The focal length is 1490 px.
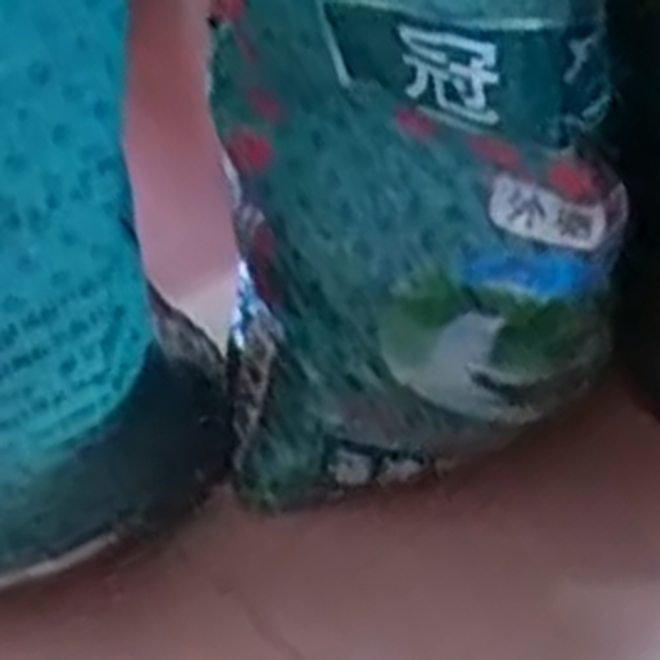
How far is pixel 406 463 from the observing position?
0.989m

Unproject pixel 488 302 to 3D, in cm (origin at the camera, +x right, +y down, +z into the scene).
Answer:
(9.3, -1.6, 87.3)

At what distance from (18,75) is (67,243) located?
0.097 metres

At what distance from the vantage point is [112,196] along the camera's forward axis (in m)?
0.783

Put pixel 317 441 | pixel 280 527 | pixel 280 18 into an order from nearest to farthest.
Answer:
1. pixel 280 18
2. pixel 317 441
3. pixel 280 527

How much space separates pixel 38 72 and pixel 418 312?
0.282 meters

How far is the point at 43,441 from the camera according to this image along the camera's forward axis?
2.842 ft

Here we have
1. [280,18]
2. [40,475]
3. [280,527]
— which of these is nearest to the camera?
[280,18]

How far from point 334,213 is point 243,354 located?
24.8cm

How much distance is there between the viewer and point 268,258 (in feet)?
3.126

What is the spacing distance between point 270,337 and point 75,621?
254 millimetres

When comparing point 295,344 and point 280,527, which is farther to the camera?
point 280,527

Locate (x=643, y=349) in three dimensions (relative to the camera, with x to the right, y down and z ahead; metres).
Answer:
(0.206, 0.013, 0.967)

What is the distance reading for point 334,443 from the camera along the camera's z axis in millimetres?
996

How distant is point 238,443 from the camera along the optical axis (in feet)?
3.434

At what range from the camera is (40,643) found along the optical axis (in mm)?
1072

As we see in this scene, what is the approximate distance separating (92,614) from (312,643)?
15.8cm

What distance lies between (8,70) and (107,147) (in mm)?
71

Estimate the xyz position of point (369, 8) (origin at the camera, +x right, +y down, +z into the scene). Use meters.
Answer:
(0.021, -0.171, 0.785)

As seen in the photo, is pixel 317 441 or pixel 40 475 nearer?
pixel 40 475

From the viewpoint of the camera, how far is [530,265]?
84.8 cm

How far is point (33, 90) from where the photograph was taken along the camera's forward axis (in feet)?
2.403
